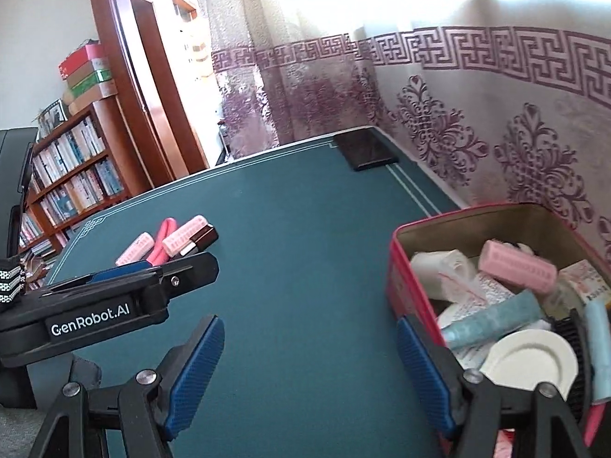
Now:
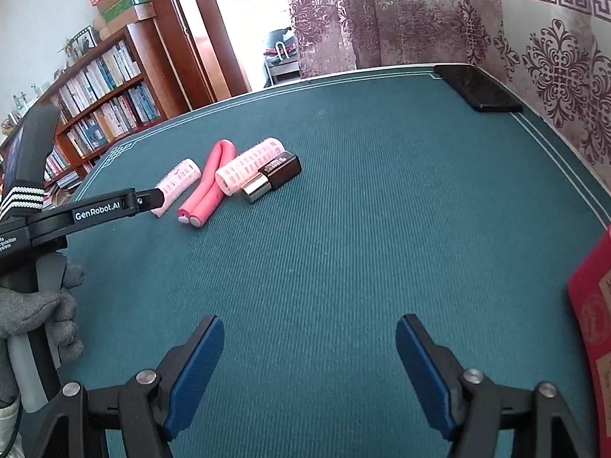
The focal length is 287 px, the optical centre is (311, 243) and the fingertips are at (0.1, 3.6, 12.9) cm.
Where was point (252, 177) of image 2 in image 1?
[185, 244]
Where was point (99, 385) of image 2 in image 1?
[99, 385]
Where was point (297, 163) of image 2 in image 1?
[214, 232]
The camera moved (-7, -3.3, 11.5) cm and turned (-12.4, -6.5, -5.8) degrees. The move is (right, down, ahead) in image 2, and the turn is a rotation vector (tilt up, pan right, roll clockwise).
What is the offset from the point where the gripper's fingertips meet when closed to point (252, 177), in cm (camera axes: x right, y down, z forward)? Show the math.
Same point in image 1: (185, 244)
Lens distortion: too large to triangulate
Estimated depth ≈ 25.3 cm
Right of the camera ≈ -5.3 cm
Down from the camera ≈ -6.0 cm
From the fingertips = (right, down, depth) − fingertips = (-5.3, -6.0, 25.3) − (0.1, 3.6, 12.9) = (-5.4, -9.6, 12.4) cm
Between the fingers? no
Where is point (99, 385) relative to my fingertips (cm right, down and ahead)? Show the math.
Same point in image 1: (99, 385)
Lens distortion: too large to triangulate
Estimated depth ≈ 16.2 cm
Right of the camera ≈ -17.0 cm
Down from the camera ≈ 11.4 cm
From the fingertips = (right, down, depth) − fingertips = (-17.0, 11.4, 16.2) − (0.1, 3.6, 12.9) = (-17.1, 7.8, 3.3) cm
Between the fingers? no
